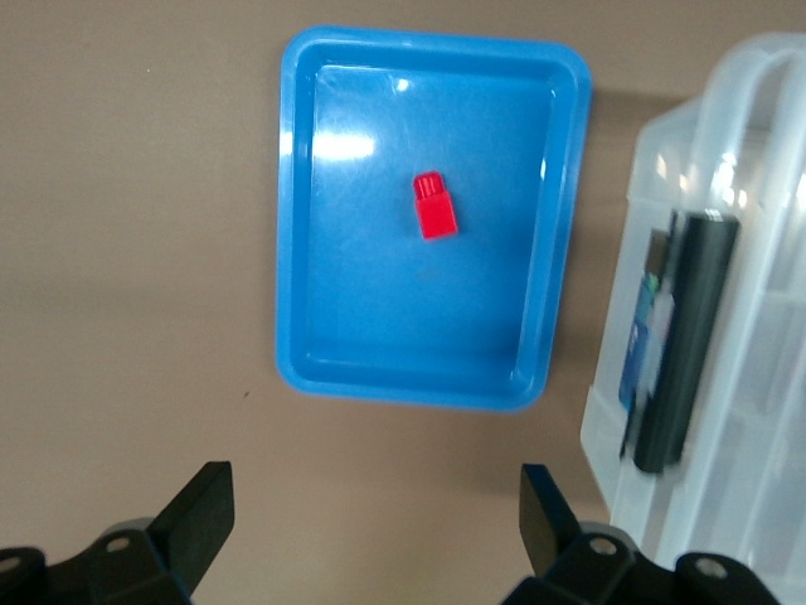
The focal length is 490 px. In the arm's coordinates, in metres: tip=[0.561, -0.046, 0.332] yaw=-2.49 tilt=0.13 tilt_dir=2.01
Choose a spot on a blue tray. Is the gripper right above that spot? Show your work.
Blue tray: at (393, 315)
Spot straight below the gripper: (405, 299)
Offset right in the picture ~ -0.013 m
Offset up in the picture ~ -0.017 m
Picture right, in the arm's axes = (cos(yaw), sin(yaw)) = (cos(-2.49), sin(-2.49)) = (-0.795, -0.606)
Picture up, in the arm's axes = (-sin(yaw), cos(yaw)) = (0.606, -0.795)
Move = offset right * picture right + offset up * picture up = -0.013 * (-0.795, -0.606) + (-0.017) * (0.606, -0.795) = (0.000, 0.021) m
Target = tip + move = (0.561, -0.046) + (0.000, 0.021) = (0.561, -0.025) m
Length of the move = sqrt(0.000**2 + 0.021**2) = 0.021 m
Lined up (within 0.02 m)? 0.021 >= 0.02, so no
